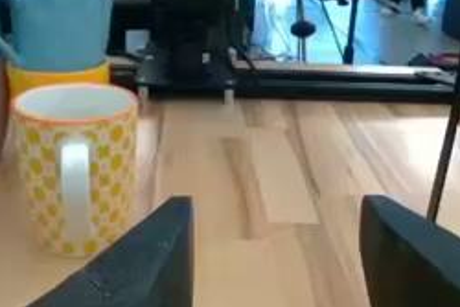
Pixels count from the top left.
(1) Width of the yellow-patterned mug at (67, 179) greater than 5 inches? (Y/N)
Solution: N
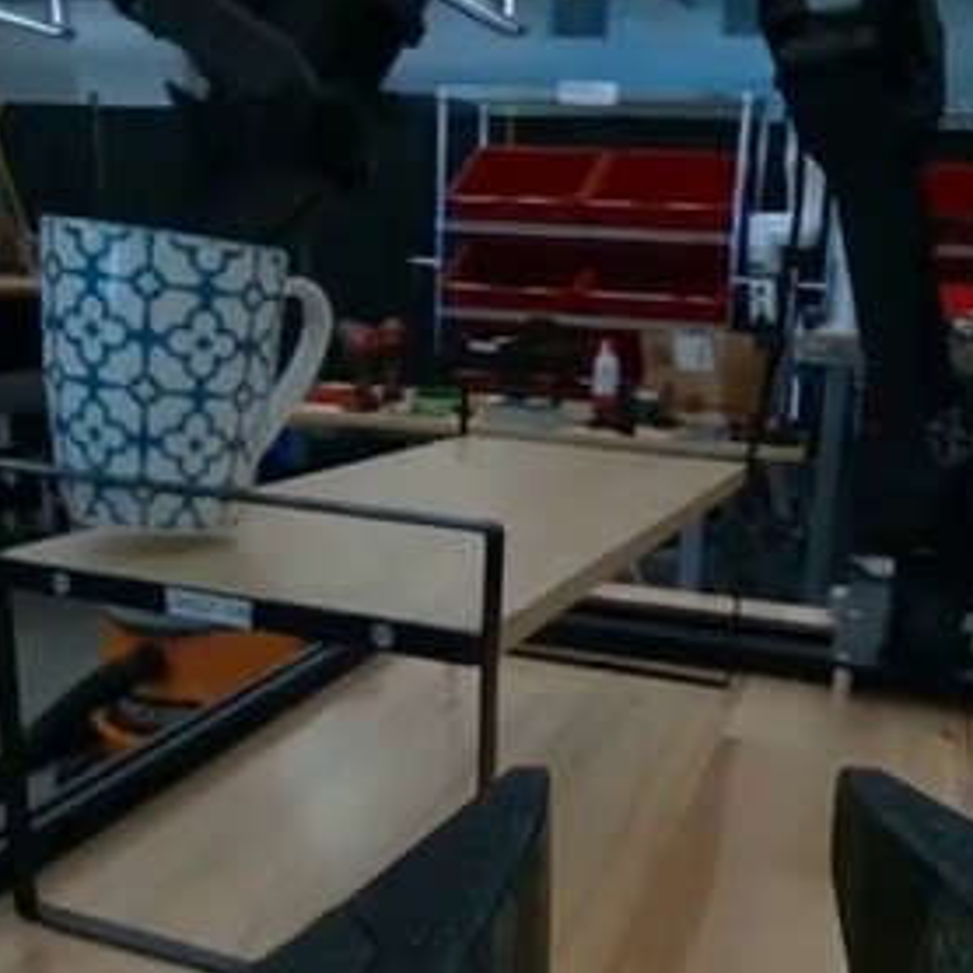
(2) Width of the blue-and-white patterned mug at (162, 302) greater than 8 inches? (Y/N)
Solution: N
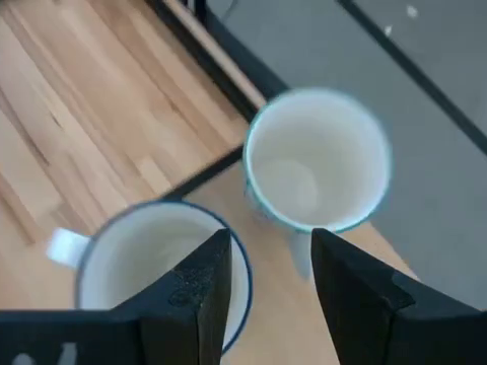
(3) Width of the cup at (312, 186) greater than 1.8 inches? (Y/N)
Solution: Y
